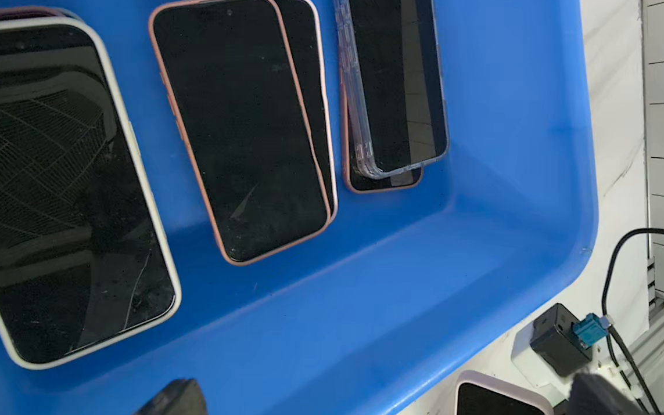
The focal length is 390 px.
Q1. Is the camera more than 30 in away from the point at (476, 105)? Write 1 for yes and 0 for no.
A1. 0

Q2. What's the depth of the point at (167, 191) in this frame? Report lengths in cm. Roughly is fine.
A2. Looks like 26 cm.

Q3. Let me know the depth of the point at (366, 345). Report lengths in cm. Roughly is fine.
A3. About 25 cm from the camera.

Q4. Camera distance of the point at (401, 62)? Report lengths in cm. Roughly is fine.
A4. It's roughly 28 cm from the lens.

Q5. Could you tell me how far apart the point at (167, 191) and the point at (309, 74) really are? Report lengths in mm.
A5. Around 115 mm, point to point.

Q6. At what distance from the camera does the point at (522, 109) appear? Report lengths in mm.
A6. The depth is 267 mm.

